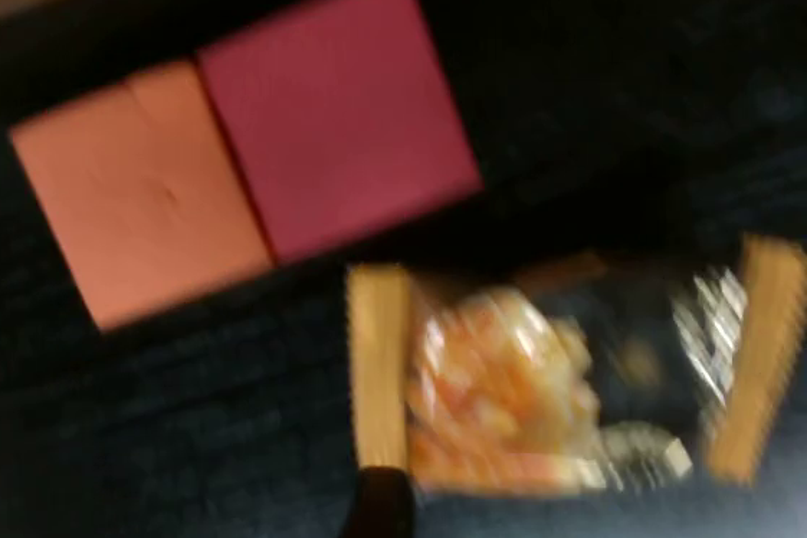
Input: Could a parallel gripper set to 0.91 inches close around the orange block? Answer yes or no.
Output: No
